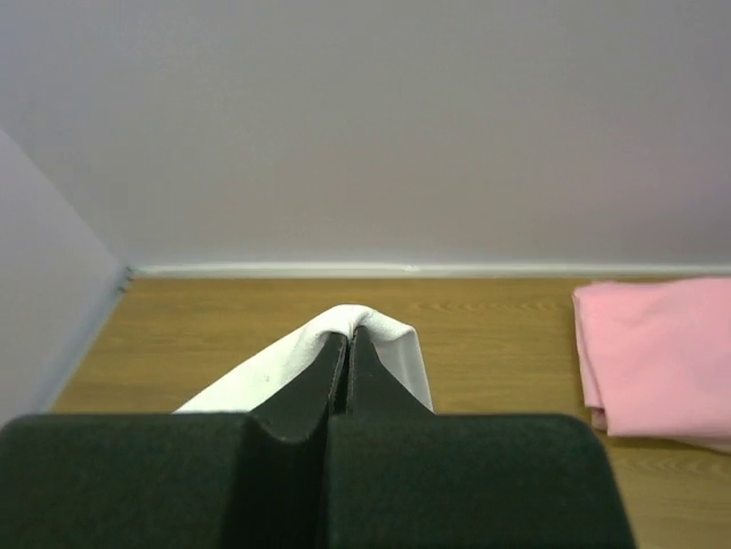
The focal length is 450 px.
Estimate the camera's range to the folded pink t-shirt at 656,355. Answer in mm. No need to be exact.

556 millimeters

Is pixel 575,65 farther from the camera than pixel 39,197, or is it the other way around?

Pixel 39,197

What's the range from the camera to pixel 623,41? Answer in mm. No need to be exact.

479 millimeters

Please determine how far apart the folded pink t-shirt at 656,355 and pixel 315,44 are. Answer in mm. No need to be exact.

570 millimeters

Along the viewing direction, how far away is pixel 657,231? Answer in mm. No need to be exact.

667 millimeters

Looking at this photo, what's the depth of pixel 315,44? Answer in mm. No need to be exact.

540 millimeters

